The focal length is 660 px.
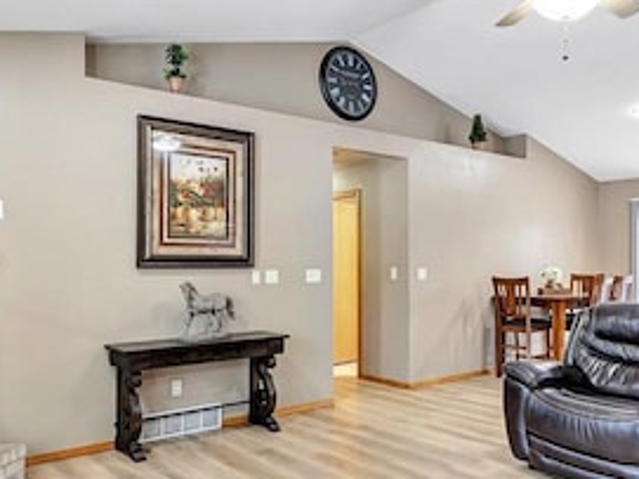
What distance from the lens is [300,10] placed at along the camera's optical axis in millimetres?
4429

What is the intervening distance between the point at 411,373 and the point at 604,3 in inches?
151

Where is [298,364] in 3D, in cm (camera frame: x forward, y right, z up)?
(536, -15, -103)

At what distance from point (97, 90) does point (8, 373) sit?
187cm

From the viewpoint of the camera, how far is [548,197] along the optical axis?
7.49m

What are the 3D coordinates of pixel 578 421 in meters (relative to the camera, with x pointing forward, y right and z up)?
(3.35, 1.40, -0.98)

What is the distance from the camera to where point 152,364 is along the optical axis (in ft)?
14.1

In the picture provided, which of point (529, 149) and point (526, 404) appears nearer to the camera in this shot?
point (526, 404)

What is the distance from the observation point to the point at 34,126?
4.28 metres

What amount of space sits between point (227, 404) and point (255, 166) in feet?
5.98

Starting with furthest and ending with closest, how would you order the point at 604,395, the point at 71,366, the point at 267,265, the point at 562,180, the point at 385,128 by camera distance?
the point at 562,180 → the point at 385,128 → the point at 267,265 → the point at 71,366 → the point at 604,395

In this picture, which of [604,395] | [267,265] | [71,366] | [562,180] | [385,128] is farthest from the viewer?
[562,180]

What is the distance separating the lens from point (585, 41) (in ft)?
17.1

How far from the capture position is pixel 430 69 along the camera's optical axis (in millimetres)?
6226

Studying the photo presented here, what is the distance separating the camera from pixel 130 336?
4610mm

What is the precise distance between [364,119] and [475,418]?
9.43ft

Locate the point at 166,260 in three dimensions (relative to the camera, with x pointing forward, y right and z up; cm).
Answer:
(475, -105, -16)

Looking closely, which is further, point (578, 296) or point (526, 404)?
point (578, 296)

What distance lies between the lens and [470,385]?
6199 mm

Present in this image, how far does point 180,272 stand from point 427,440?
211 centimetres

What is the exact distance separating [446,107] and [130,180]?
362cm

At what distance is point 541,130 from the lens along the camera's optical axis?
23.3 ft

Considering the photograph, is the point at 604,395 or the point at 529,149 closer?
the point at 604,395
